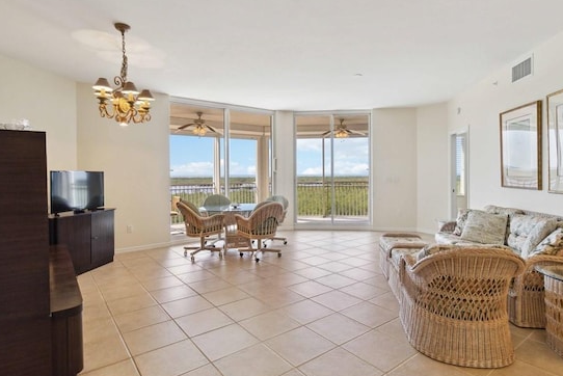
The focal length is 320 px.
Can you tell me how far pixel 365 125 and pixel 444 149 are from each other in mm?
1855

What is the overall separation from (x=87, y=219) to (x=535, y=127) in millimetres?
5784

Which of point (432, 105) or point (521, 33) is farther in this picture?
point (432, 105)

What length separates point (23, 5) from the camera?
2734 millimetres

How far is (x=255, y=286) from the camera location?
3.79 m

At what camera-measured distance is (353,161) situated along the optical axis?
7.54 m

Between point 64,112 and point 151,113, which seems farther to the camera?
point 151,113

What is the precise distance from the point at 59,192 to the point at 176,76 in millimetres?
2232

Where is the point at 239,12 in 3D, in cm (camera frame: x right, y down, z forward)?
(-38, -158, 284)

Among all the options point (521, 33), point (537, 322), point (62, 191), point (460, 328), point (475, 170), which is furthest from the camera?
point (475, 170)

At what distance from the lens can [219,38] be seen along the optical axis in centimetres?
340

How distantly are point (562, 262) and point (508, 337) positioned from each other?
948 millimetres

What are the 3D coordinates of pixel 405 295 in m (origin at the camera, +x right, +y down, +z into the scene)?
(1.03, 0.89, 2.61)

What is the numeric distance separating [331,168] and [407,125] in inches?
77.6

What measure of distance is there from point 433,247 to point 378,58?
2.73 meters

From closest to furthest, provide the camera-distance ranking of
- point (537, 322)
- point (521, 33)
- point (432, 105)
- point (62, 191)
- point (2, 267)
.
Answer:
point (2, 267) < point (537, 322) < point (521, 33) < point (62, 191) < point (432, 105)

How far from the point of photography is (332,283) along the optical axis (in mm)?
3854

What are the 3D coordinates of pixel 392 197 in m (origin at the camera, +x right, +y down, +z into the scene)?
(2.54, 0.22, 7.20)

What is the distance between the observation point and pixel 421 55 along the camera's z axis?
387cm

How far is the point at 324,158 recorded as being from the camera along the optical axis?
7644mm

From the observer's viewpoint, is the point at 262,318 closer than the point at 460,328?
No

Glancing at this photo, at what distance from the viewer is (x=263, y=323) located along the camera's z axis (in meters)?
2.84

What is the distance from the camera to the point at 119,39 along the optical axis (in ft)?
11.2
